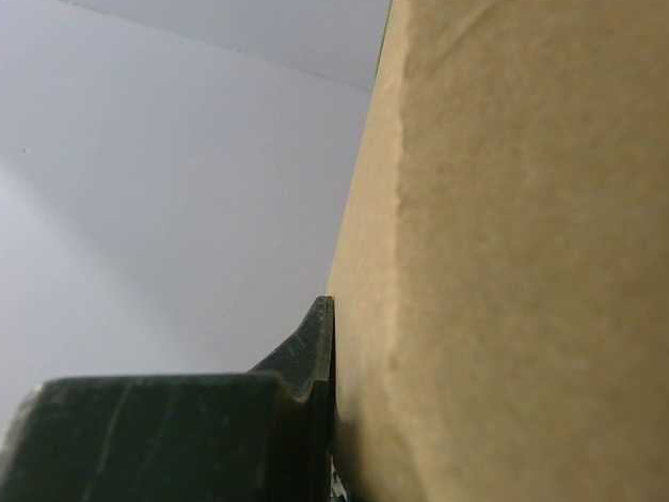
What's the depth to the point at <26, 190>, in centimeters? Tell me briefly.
From the lens, the point at <26, 190> is about 71.5 cm away.
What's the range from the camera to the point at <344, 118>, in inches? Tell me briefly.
From the viewpoint of this photo, the point at <344, 118> is 32.2 in away.
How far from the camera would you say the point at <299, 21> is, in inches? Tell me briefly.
Measured from the camera, the point at <299, 21> is 26.6 in away.
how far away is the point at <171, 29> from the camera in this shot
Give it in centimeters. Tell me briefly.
The distance between the lens and the point at <171, 29> is 76.7 cm.
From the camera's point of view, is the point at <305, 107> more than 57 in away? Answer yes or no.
no
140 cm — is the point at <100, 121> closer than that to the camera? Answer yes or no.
yes
